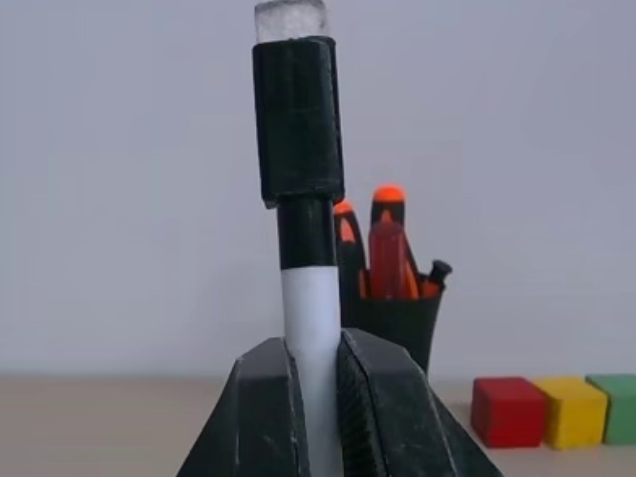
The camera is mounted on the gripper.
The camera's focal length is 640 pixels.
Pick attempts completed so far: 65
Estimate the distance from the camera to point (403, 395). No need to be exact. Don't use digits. Seventy-six millimetres.
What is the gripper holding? It is holding a black-and-white marker-like object upright.
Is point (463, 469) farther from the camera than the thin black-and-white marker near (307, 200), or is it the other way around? The thin black-and-white marker near (307, 200).
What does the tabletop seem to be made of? It looks like pale wood or a wood-like laminate.
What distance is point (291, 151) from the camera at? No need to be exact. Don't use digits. One hundred two millimetres.
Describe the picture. A dark gripper holds a black-and-white marker-like object upright in front of a table with a black cup of orange, red and black items and a row of red, yellow and green blocks.
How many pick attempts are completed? 65 pick attempts
